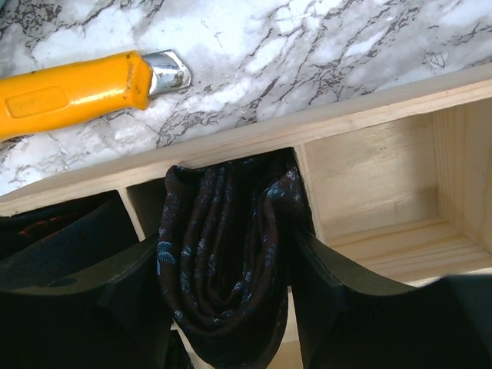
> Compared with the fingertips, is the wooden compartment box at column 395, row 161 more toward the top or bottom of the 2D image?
Top
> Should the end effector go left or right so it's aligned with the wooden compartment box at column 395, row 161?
Right
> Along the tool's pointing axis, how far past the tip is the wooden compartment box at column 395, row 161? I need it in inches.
~1.5 inches
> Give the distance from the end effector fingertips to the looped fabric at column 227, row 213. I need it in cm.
~3.4 centimeters
